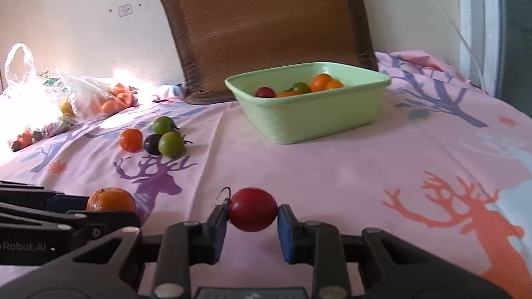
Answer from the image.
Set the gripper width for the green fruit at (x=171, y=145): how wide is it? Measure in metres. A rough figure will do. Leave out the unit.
0.03
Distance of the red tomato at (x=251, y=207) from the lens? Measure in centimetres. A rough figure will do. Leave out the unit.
13
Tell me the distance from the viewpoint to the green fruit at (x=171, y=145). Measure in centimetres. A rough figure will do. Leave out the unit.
28
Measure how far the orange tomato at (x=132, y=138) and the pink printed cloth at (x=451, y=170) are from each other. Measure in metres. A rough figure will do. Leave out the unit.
0.35
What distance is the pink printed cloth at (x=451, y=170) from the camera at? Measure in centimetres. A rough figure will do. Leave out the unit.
19
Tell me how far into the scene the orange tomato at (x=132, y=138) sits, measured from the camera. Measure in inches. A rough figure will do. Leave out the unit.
13
